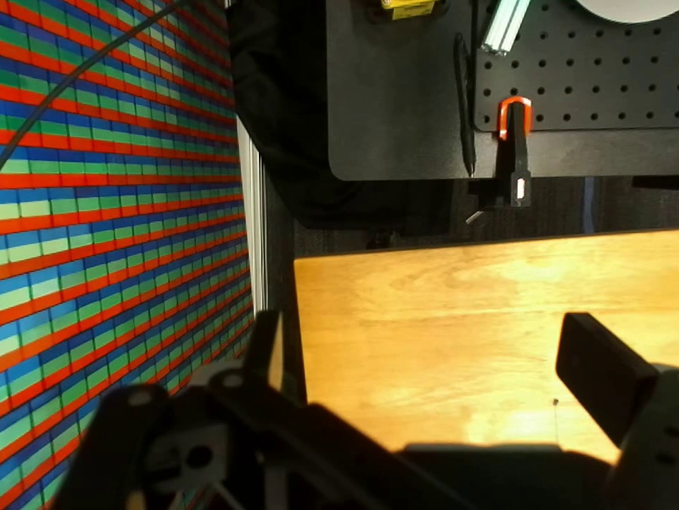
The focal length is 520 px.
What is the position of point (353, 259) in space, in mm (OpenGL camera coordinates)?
(12, -4, -456)

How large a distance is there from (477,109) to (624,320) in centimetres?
23.6

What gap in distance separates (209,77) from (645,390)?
3.441 ft

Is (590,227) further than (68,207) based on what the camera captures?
Yes

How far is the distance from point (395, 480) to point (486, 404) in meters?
0.42

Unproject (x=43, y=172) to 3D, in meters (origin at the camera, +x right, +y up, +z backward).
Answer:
(-0.337, 0.094, -0.582)

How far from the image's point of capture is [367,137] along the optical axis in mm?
541

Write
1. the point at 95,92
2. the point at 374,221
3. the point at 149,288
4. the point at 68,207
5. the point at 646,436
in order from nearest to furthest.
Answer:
the point at 646,436 → the point at 68,207 → the point at 95,92 → the point at 149,288 → the point at 374,221

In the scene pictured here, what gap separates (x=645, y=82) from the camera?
504mm

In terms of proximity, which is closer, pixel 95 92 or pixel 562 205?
pixel 95 92

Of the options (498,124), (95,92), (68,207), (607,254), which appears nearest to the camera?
(607,254)

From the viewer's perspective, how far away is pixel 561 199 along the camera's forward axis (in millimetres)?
1316

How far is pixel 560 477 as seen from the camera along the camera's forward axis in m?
0.09

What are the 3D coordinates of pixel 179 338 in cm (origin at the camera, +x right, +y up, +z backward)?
(-27.5, -14.3, -88.2)

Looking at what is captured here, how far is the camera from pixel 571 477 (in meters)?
0.09

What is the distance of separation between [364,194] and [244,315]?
1.334ft

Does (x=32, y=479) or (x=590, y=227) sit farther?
(x=590, y=227)

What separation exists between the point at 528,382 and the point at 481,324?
6.6 centimetres

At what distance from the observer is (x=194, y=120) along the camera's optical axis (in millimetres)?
967

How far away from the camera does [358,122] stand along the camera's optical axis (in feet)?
1.77

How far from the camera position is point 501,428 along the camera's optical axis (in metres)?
0.47

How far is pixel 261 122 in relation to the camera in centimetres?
115.3

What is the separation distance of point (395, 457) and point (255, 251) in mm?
1209
